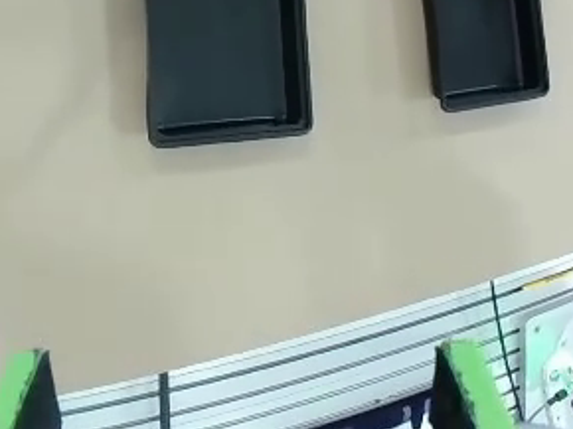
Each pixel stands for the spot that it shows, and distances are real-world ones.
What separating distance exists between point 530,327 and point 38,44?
2.413 ft

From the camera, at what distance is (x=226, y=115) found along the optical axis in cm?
58.3

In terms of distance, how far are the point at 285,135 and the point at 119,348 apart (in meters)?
0.228

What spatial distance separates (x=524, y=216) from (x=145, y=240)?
404mm

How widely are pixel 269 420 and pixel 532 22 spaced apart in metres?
0.529

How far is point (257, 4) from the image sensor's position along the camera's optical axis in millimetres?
578

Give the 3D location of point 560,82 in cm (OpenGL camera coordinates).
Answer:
(30.1, 13.9, -72.5)

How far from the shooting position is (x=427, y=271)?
27.26 inches

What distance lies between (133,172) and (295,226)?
0.502 ft

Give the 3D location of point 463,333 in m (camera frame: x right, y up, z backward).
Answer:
(0.230, -0.157, -0.898)

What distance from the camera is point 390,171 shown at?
25.83 inches

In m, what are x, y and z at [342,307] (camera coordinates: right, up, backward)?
(0.053, -0.088, -0.661)

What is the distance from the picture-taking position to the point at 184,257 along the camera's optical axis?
591 mm

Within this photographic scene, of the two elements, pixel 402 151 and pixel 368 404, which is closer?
pixel 402 151

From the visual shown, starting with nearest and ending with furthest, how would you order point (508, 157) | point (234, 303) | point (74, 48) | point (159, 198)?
point (74, 48) → point (159, 198) → point (234, 303) → point (508, 157)

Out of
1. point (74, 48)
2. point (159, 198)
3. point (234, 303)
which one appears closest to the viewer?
point (74, 48)

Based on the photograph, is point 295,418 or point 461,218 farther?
point 295,418

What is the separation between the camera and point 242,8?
0.572 m

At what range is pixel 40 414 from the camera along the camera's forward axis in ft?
0.434

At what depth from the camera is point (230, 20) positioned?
0.570 metres

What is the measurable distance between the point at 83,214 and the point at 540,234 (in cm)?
48.2

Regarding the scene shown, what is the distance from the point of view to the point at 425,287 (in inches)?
27.38

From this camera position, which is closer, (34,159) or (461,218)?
(34,159)
